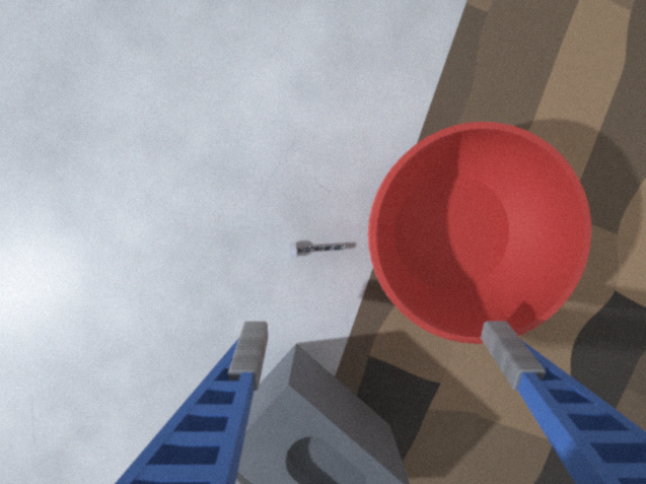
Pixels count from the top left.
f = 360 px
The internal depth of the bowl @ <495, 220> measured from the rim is 1.2 inches.
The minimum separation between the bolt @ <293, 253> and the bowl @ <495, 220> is 0.7 inches.
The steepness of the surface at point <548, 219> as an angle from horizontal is 66 deg.
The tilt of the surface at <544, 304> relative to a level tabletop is 87 deg.
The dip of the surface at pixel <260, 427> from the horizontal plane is 0 deg.
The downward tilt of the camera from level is 87 deg.
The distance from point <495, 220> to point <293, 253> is 3.7 inches.
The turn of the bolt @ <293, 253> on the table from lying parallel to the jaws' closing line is 4 deg.
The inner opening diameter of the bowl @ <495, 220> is 3.1 inches.
